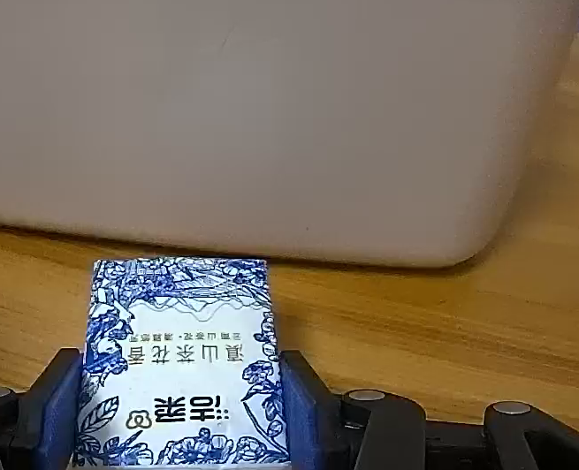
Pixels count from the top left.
The spot at (253, 452) is at a depth of 12.1 centimeters.
The distance from the camera to the spot at (281, 61) comes out to 16.6 centimeters.
Ranking the spot at (321, 394) and the spot at (185, 173) by depth, the farther comes out as the spot at (185, 173).
Between the spot at (155, 420) and the spot at (423, 367), the greater distance from the camera belongs to the spot at (423, 367).
The camera is separated from the spot at (56, 370) by 12.0 centimeters.
In the real scene, the spot at (185, 173) and the spot at (155, 420) are separated by 9.1 centimeters, point to point.
The vector from the spot at (423, 367) to the spot at (281, 61) has a length of 10.5 centimeters.
